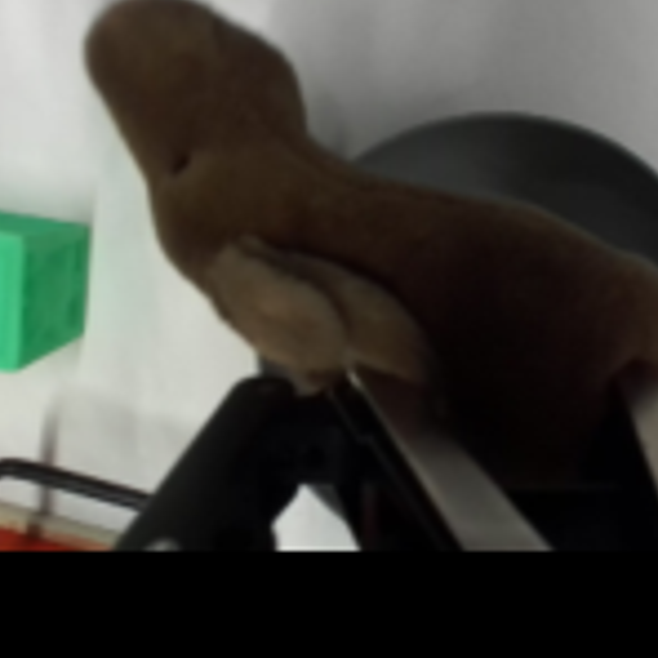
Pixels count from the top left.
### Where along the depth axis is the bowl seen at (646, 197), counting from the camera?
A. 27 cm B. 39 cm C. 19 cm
C

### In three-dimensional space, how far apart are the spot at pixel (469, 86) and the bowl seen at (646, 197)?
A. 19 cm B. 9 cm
B

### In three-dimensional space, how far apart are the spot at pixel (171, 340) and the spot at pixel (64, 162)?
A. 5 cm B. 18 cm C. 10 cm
C

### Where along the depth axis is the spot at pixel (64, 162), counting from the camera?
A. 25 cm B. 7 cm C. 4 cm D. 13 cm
A

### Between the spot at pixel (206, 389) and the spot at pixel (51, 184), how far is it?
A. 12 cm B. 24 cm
A

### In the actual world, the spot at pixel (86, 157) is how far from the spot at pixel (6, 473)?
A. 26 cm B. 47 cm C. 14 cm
C

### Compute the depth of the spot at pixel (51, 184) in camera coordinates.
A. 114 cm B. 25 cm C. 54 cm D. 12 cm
B

